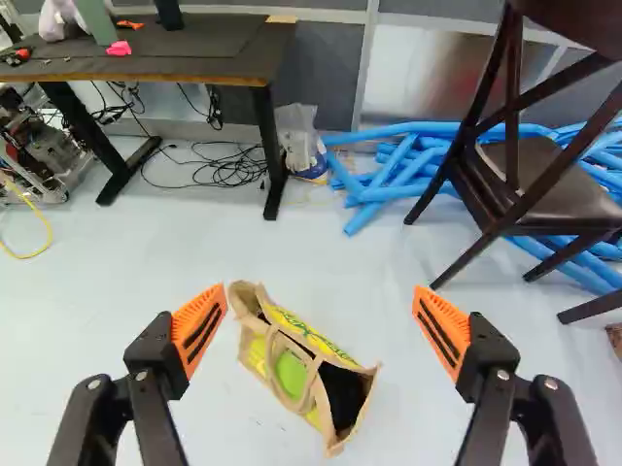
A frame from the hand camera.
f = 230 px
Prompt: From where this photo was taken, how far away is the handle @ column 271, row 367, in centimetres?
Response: 68.8 centimetres

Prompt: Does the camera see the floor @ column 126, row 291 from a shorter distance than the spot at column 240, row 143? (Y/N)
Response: Y

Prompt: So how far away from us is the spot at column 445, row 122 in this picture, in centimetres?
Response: 125.3 centimetres

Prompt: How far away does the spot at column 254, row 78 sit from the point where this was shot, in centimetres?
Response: 61.2 centimetres

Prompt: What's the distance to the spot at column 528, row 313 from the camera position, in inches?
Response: 37.1 inches

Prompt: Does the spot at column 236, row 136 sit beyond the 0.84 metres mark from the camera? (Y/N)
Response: Y

